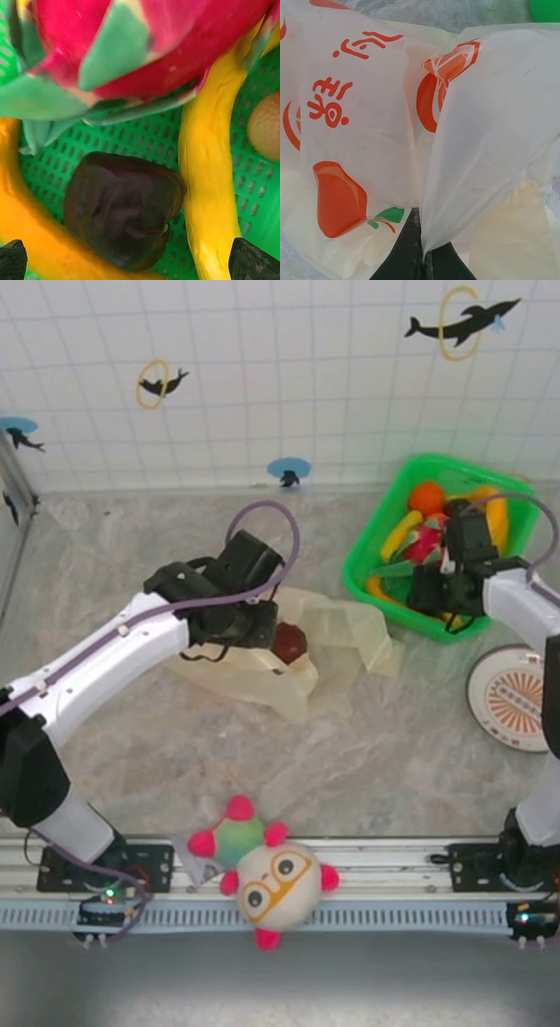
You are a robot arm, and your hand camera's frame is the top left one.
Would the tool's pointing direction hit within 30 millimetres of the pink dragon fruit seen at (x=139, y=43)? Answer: Nope.
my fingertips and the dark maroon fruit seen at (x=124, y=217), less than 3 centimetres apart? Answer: Yep.
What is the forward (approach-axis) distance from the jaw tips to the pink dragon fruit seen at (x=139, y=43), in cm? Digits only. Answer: 1.9
